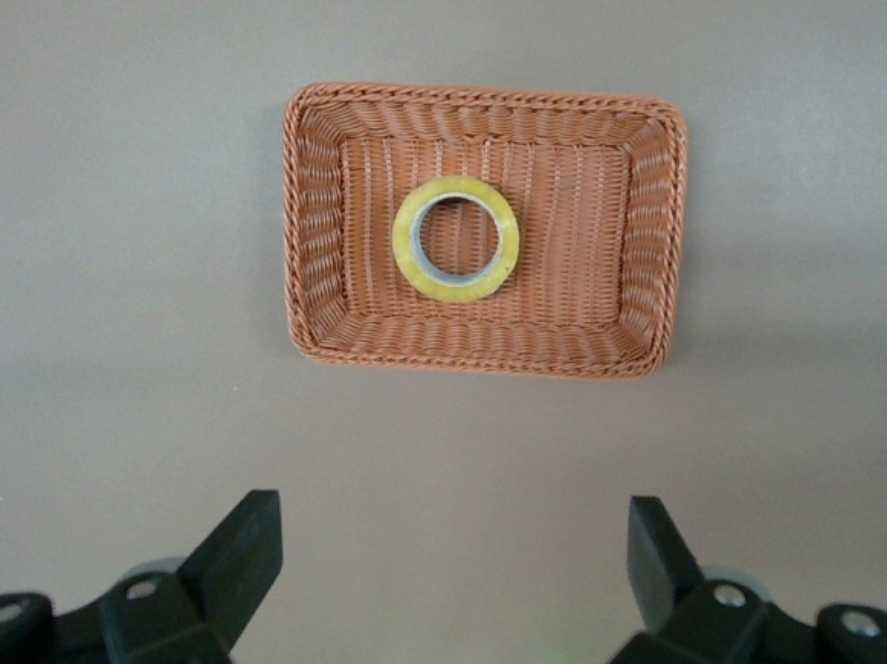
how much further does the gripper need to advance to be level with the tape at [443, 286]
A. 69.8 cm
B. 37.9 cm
B
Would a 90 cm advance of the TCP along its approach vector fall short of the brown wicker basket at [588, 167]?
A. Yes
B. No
B
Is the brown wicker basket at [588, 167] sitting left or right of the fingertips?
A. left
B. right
B
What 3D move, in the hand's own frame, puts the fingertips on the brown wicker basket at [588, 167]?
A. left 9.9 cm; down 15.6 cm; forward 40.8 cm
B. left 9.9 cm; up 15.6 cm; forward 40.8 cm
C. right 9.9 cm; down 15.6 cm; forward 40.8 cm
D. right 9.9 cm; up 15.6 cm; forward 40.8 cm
D
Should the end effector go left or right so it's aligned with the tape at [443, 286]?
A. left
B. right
A
